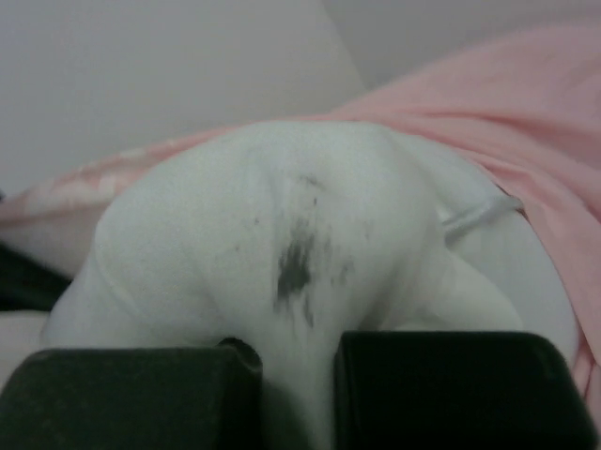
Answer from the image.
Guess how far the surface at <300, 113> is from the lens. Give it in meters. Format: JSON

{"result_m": 0.681}

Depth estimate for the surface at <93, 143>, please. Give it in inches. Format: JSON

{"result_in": 21.3}

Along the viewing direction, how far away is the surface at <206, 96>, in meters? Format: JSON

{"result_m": 0.599}

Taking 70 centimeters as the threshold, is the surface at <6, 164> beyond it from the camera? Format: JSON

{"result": false}

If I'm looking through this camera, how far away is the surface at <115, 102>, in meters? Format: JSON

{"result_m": 0.541}

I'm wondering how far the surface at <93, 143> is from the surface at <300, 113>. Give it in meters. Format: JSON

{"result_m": 0.345}

